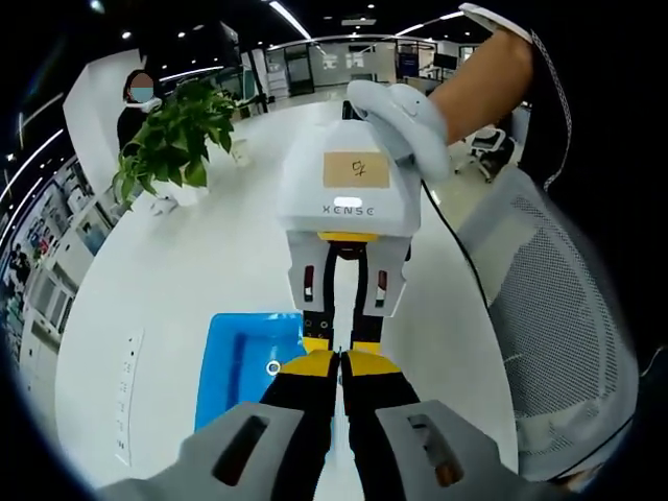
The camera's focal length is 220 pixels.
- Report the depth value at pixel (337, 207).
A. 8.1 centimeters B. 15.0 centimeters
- A.
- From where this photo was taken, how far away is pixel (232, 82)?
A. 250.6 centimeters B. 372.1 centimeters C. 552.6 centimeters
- B.
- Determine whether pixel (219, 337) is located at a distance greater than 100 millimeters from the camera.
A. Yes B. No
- A.
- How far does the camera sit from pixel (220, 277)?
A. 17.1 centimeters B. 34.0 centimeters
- B.
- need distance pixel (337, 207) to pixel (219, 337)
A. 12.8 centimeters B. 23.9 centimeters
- B.
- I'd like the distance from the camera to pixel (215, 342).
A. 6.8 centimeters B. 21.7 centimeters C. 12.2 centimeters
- B.
